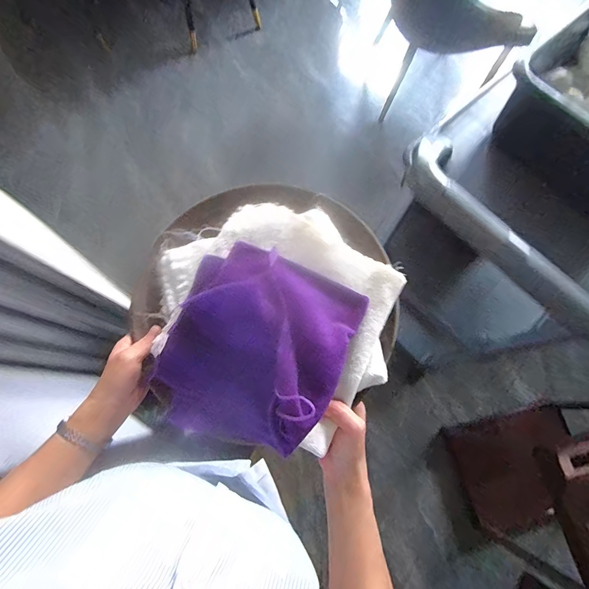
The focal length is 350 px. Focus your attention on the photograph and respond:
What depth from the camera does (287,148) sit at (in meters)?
1.803

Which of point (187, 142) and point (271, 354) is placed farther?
point (187, 142)

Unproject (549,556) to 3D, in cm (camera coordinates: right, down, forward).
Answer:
(85.6, 87.8, 115.9)

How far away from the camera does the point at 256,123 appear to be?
1866 mm

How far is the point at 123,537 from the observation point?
0.861 feet

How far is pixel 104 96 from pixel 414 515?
2.470 m

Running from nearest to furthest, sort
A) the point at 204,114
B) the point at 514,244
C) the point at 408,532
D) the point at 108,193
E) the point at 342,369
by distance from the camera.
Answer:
the point at 342,369, the point at 514,244, the point at 408,532, the point at 108,193, the point at 204,114

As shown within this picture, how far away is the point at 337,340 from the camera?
1.260 feet

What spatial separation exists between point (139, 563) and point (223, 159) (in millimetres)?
1791

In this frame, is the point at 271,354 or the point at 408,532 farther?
the point at 408,532

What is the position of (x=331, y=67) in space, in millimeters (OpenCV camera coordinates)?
(210, -1273, 1942)

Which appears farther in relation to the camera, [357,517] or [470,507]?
[470,507]

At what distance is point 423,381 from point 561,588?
2.418 feet

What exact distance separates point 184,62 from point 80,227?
1.113 m

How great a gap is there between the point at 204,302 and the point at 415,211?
0.924 m

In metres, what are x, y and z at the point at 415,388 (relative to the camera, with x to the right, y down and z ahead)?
(0.497, 0.386, 1.418)

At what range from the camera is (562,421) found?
1.319 meters

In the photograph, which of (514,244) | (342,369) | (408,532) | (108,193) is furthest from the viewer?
(108,193)

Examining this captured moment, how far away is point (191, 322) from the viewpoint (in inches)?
16.12

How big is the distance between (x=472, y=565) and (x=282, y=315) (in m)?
1.451

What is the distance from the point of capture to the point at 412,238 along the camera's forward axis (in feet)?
3.733

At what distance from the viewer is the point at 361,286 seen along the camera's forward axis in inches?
17.20

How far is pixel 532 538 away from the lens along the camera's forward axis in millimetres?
1210
